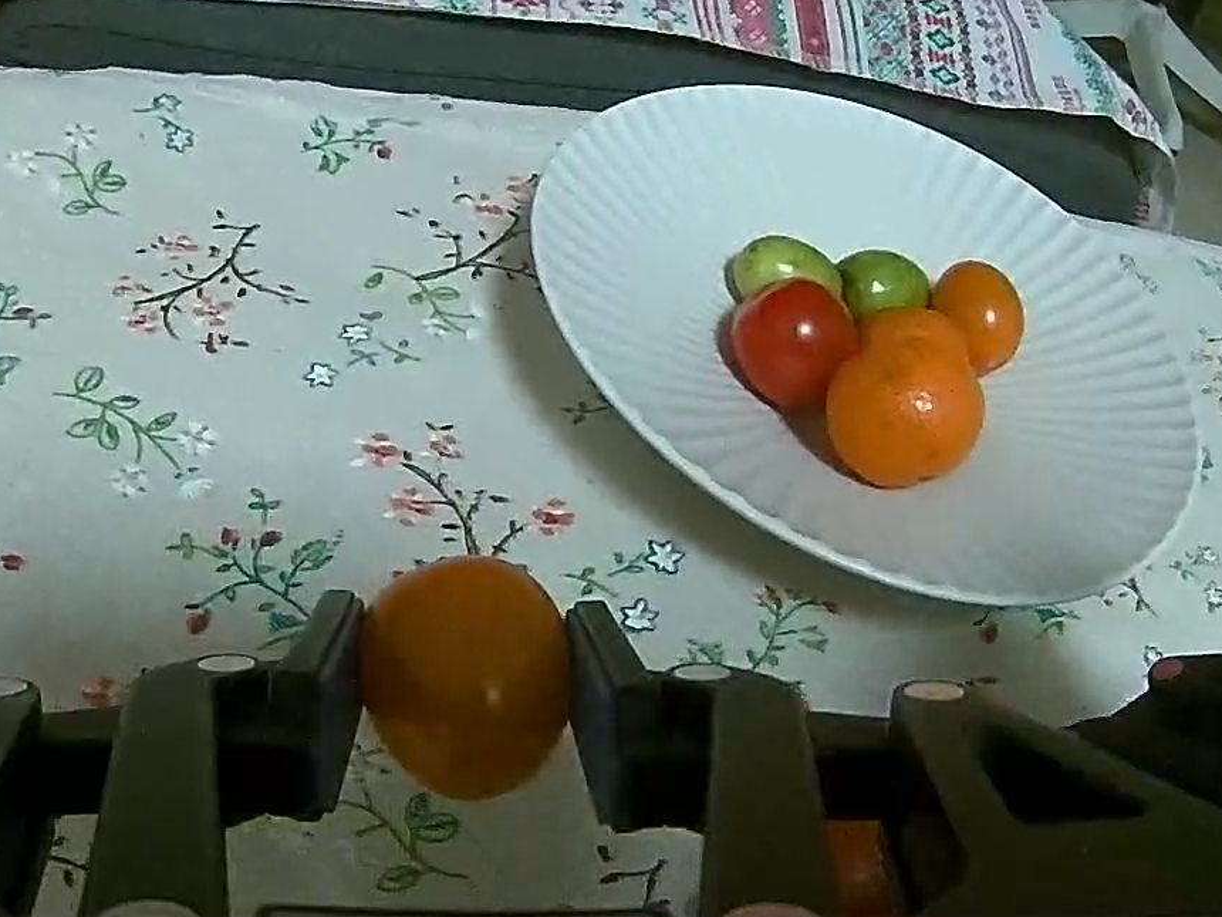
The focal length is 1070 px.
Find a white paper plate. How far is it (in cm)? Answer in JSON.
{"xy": [1073, 485], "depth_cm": 26.8}
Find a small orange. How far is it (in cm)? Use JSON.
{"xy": [978, 299], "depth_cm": 30.2}
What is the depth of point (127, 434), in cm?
26.7
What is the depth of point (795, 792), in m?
0.077
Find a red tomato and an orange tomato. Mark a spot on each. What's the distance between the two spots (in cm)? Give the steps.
Red tomato: pixel (789, 331), depth ≈ 28.0 cm
Orange tomato: pixel (907, 395), depth ≈ 25.2 cm
Offset in the image plane ≈ 2.9 cm
Depth offset = 28.0 - 25.2 = 2.8 cm
Distance = √(offset in the image plane² + depth offset²) = √(2.9² + 2.8²) = 4.0 cm
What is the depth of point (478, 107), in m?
0.382
